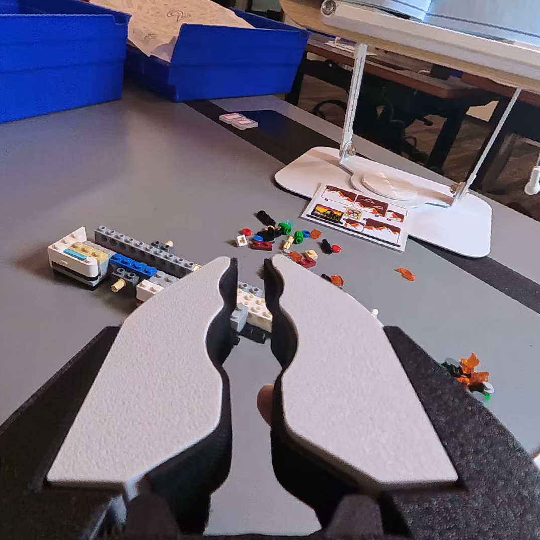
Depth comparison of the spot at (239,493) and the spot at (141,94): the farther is the spot at (141,94).
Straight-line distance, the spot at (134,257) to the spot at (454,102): 192.7 cm.
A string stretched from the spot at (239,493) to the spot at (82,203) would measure 26.4 cm.
